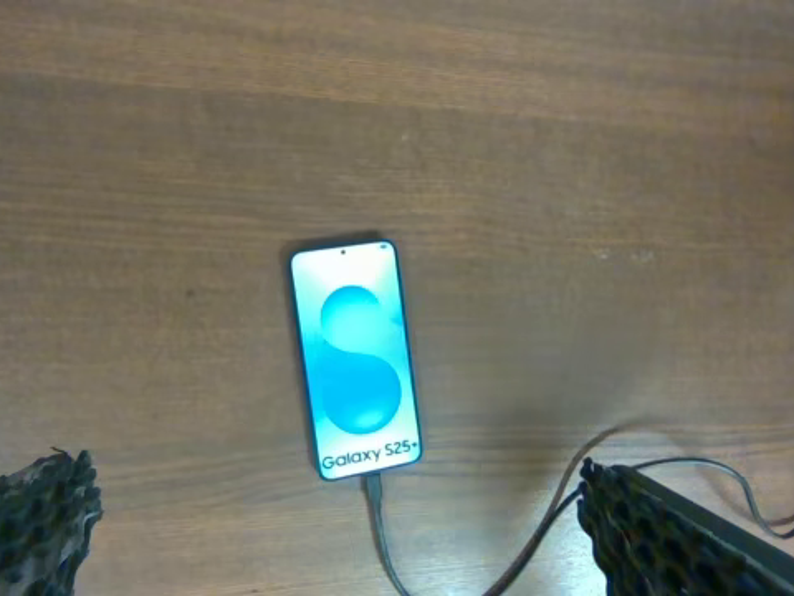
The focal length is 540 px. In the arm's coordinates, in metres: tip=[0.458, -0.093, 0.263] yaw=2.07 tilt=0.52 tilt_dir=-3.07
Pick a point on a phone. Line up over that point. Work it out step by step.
Phone: pixel (343, 275)
Spot straight below the gripper: (252, 354)
Offset right in the picture: about 0.058 m
Offset up in the picture: about 0.055 m
Picture right, in the arm's axes = (cos(yaw), sin(yaw)) = (cos(2.07), sin(2.07)) = (-0.479, 0.878)
Picture up, in the arm's axes = (-sin(yaw), cos(yaw)) = (-0.878, -0.479)
Move = offset right * picture right + offset up * picture up = 0.058 * (-0.479, 0.878) + 0.055 * (-0.878, -0.479) = (-0.076, 0.025) m
Goal = tip + move = (0.458, -0.093) + (-0.076, 0.025) = (0.382, -0.068) m
Distance to move = sqrt((-0.076)^2 + 0.025^2) = 0.080 m
Lined up before the move (within 0.02 m)? 0.080 >= 0.02, so no
